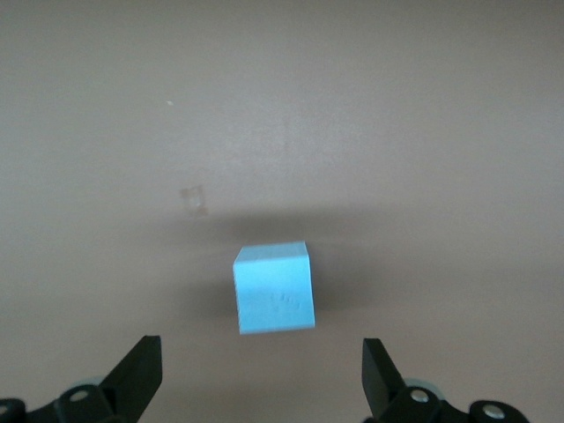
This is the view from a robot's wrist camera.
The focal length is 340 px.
measured depth of the block @ (x=274, y=287) = 28.4 centimeters
